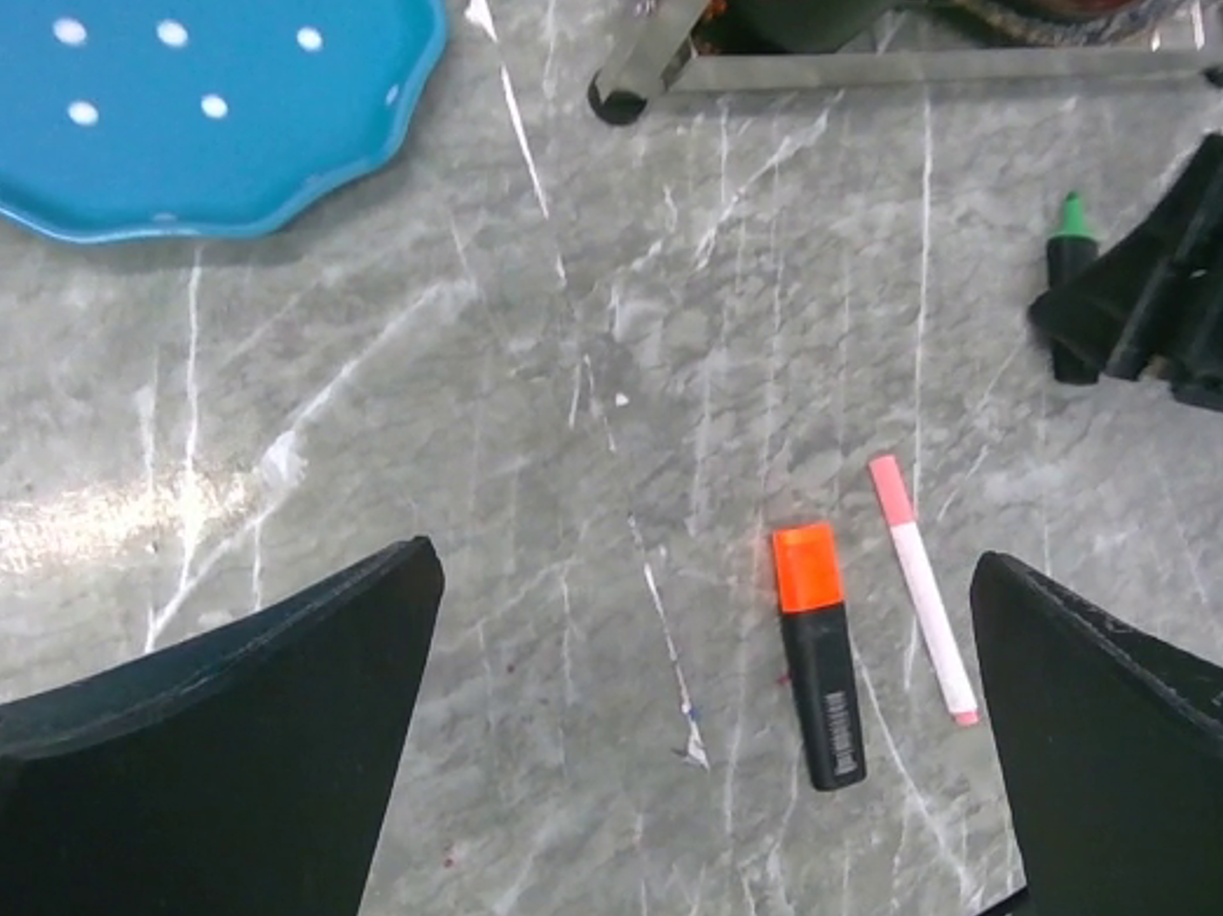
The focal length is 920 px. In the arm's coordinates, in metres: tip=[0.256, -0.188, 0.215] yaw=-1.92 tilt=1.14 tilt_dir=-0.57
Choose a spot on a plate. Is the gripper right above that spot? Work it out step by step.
Plate: pixel (207, 59)
Where the gripper would land: (481, 614)
Offset right in the image: about -0.107 m
Offset up in the image: about 0.179 m
Image right, in the arm's axes = (cos(yaw), sin(yaw)) = (cos(-1.92), sin(-1.92)) = (-0.342, -0.940)
Image up, in the arm's axes = (-sin(yaw), cos(yaw)) = (0.940, -0.342)
Move = offset right * image right + offset up * image up = -0.107 * (-0.342, -0.940) + 0.179 * (0.940, -0.342) = (0.205, 0.039) m
Goal = tip + move = (0.256, -0.188) + (0.205, 0.039) = (0.461, -0.149) m
Distance to move = sqrt(0.205^2 + 0.039^2) = 0.209 m
Lined up (within 0.02 m)? 0.209 >= 0.02, so no
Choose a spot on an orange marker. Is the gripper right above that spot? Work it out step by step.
Orange marker: pixel (814, 666)
Where the gripper would land: (481, 614)
Offset right in the image: about 0.128 m
Offset up in the image: about -0.015 m
Image right, in the arm's axes = (cos(yaw), sin(yaw)) = (cos(-1.92), sin(-1.92)) = (-0.342, -0.940)
Image up, in the arm's axes = (-sin(yaw), cos(yaw)) = (0.940, -0.342)
Move = offset right * image right + offset up * image up = 0.128 * (-0.342, -0.940) + (-0.015) * (0.940, -0.342) = (-0.058, -0.115) m
Goal = tip + move = (0.256, -0.188) + (-0.058, -0.115) = (0.198, -0.303) m
Distance to move = sqrt((-0.058)^2 + (-0.115)^2) = 0.129 m
Lined up (within 0.02 m)? 0.129 >= 0.02, so no
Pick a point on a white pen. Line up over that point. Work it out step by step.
White pen: pixel (924, 589)
Where the gripper would land: (481, 614)
Offset right in the image: about 0.185 m
Offset up in the image: about 0.017 m
Image right, in the arm's axes = (cos(yaw), sin(yaw)) = (cos(-1.92), sin(-1.92)) = (-0.342, -0.940)
Image up, in the arm's axes = (-sin(yaw), cos(yaw)) = (0.940, -0.342)
Move = offset right * image right + offset up * image up = 0.185 * (-0.342, -0.940) + 0.017 * (0.940, -0.342) = (-0.047, -0.180) m
Goal = tip + move = (0.256, -0.188) + (-0.047, -0.180) = (0.209, -0.368) m
Distance to move = sqrt((-0.047)^2 + (-0.180)^2) = 0.186 m
Lined up already (within 0.02 m)? 0.186 >= 0.02, so no
